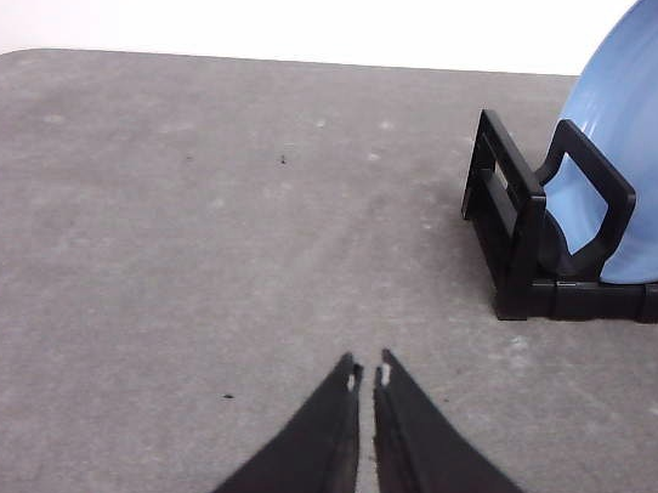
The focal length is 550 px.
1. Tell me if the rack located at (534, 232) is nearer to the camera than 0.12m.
no
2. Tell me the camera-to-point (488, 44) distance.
0.687m
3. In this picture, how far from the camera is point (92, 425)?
0.247m
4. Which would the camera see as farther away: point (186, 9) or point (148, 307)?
point (186, 9)
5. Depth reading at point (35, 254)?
0.350m
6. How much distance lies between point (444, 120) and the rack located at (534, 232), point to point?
0.309m
